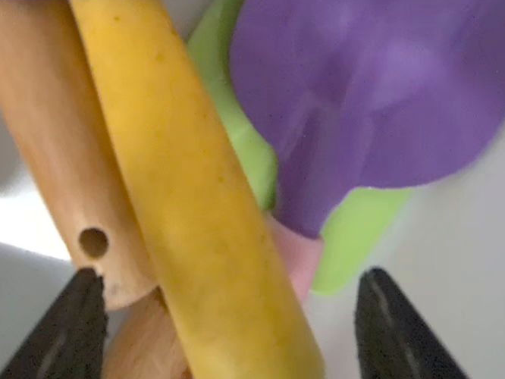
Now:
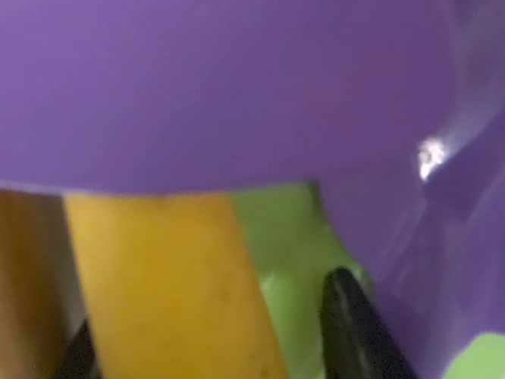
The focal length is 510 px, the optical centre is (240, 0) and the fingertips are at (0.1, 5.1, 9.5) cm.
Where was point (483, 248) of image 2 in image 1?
[352, 126]
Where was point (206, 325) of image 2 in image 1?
[196, 130]
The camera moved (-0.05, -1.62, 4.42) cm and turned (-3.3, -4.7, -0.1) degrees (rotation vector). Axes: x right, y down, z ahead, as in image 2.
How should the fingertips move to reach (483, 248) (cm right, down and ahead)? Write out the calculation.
Same point in image 1: (352, 126)
Lens distortion: small
Without the rotation = (352, 126) rotated by (3.3, 4.7, 0.1) degrees = (395, 98)
Parallax in y = 98 - 248 = -150 px
Pixels from centre = 98 - 0 = 98 px
Depth = (focal length × move down - pixels from centre × move ahead) / parallax = (510 × (-1.62) - 98 × 4.42) / (-150) = (-826.2 - 433.16) / (-150) = -1259.36 / (-150) = 8.4 cm
Right of the camera ≈ 4.0 cm
Down from the camera ≈ 3.8 cm
Offset = (right, down, depth) - fingertips = (4.0, 3.8, 8.4) - (0.1, 5.1, 9.5) = (3.9, -1.3, -1.1) cm
Between the fingers? maybe
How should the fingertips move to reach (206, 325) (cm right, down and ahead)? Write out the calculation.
Same point in image 1: (196, 130)
Lens distortion: small
Without the rotation = (196, 130) rotated by (3.3, 4.7, 0.1) degrees = (238, 99)
Parallax in y = 99 - 325 = -226 px
Pixels from centre = 99 - 0 = 99 px
Depth = (focal length × move down - pixels from centre × move ahead) / parallax = (510 × (-1.62) - 99 × 4.42) / (-226) = (-826.2 - 437.58) / (-226) = -1263.78 / (-226) = 5.6 cm
Right of the camera ≈ -0.4 cm
Down from the camera ≈ 3.3 cm
Offset = (right, down, depth) - fingertips = (-0.4, 3.3, 5.6) - (0.1, 5.1, 9.5) = (-0.5, -1.8, -3.9) cm
Between the fingers? no
